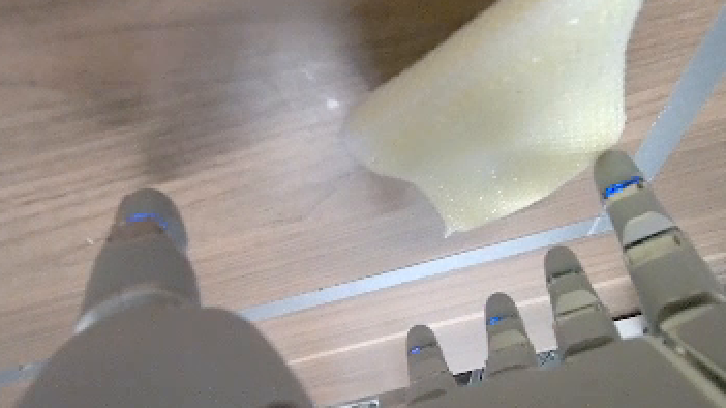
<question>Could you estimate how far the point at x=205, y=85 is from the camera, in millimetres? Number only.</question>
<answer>135</answer>
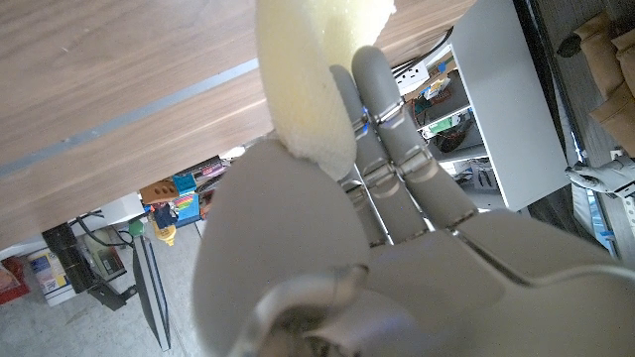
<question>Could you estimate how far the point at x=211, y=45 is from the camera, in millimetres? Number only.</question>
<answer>194</answer>
